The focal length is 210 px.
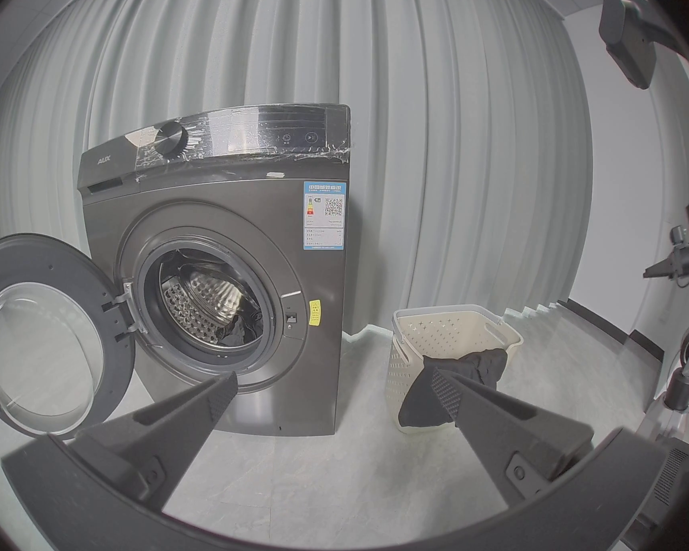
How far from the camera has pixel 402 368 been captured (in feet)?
1.851

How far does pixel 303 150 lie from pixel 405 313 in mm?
576

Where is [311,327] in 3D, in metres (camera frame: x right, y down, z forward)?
(-0.064, 0.103, 0.399)

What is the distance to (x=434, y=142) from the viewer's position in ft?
2.711

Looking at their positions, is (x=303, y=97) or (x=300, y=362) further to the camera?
(x=303, y=97)

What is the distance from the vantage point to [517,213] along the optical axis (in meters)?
1.019

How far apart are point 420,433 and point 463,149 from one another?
48.91 inches

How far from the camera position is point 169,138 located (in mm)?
226

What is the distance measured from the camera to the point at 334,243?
0.345 metres

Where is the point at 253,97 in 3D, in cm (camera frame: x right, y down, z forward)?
(-36.5, -73.7, 63.7)

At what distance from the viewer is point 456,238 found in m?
1.023

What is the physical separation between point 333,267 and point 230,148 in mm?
260

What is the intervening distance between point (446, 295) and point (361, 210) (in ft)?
2.310

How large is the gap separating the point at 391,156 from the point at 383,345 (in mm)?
911

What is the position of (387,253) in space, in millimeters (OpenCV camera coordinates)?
(209, -105, 1006)

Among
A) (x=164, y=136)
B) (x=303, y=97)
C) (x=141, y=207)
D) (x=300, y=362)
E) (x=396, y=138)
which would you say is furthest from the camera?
(x=396, y=138)

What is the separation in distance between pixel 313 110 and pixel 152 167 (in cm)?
29.1

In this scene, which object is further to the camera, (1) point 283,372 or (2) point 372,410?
(2) point 372,410

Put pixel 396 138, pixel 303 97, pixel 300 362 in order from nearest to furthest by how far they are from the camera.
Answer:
1. pixel 300 362
2. pixel 303 97
3. pixel 396 138

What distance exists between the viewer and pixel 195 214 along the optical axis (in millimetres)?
299

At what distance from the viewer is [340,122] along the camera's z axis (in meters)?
0.274

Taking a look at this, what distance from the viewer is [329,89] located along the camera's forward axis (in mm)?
660

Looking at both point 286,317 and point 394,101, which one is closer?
point 286,317
